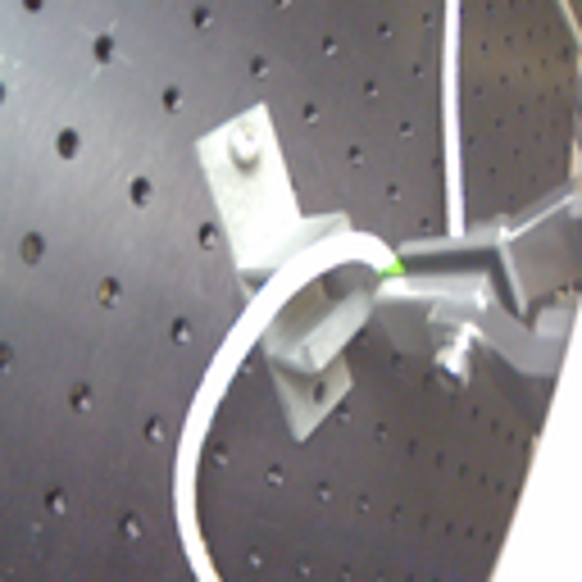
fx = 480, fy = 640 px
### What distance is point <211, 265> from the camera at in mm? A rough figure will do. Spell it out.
one hundred fifty-one millimetres

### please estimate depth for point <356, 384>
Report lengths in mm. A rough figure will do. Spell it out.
one hundred ninety-one millimetres

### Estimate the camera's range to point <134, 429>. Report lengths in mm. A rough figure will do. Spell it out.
one hundred thirty-six millimetres

